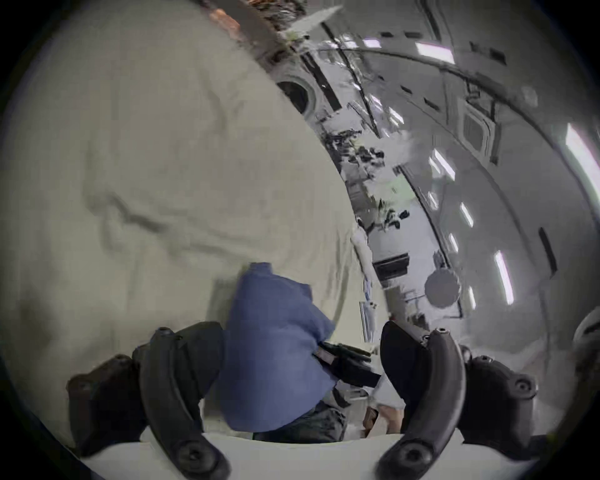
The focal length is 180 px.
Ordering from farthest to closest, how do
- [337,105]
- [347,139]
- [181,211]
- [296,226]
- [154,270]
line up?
[347,139]
[337,105]
[296,226]
[181,211]
[154,270]

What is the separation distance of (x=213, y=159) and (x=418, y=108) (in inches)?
348.13

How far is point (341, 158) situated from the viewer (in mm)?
4495

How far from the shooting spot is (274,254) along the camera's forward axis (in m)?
0.269

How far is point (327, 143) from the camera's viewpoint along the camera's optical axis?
20.233ft

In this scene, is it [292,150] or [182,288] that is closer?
[182,288]

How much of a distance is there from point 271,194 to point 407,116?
855.6 cm

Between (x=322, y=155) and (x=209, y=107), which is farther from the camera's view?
(x=322, y=155)

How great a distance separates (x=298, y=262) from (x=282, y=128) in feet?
1.334

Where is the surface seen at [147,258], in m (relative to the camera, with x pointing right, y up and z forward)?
(-0.119, -0.014, 0.104)

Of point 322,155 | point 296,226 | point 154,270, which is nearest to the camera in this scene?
point 154,270

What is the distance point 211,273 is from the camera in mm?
158

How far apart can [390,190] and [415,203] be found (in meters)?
0.922

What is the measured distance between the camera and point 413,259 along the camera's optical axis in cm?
463.6

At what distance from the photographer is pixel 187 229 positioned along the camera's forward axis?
0.490ft

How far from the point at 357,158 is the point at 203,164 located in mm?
4786

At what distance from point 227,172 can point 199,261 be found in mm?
133

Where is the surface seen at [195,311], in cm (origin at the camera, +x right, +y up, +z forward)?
(-8.9, -6.0, 12.8)

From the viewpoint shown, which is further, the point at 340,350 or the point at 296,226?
the point at 296,226

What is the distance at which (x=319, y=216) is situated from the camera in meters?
0.502

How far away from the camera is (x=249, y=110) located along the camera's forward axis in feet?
1.044

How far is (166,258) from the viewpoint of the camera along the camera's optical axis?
120 mm

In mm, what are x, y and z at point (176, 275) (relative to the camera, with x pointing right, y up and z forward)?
(-104, -29, 124)
